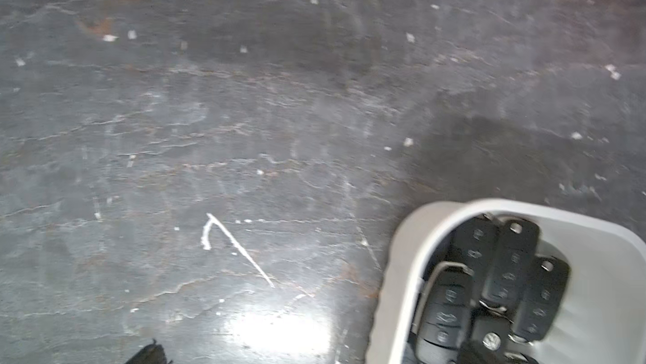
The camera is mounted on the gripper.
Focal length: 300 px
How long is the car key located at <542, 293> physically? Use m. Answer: ~0.064 m
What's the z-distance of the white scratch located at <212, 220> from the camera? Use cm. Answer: ~21.9 cm
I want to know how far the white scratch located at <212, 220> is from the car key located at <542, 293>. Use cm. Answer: ~25.3 cm
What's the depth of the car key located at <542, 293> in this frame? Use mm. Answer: ~229 mm
